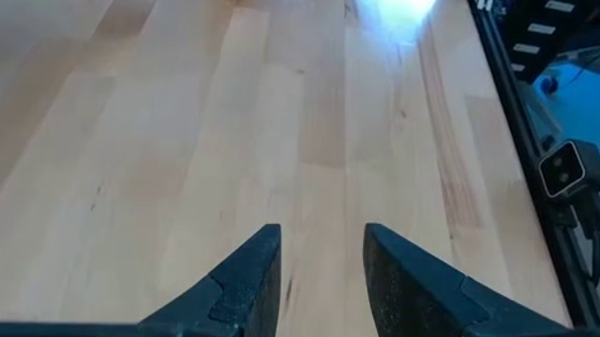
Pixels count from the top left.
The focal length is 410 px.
| closer: the point at (36, 50) or the point at (15, 282) | point at (15, 282) |
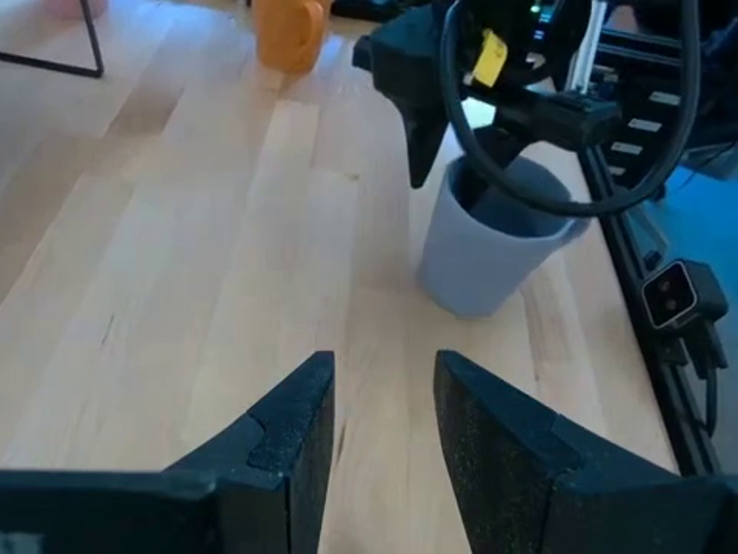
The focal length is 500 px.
| closer: the point at (214, 145) or the point at (154, 280) | point at (154, 280) |
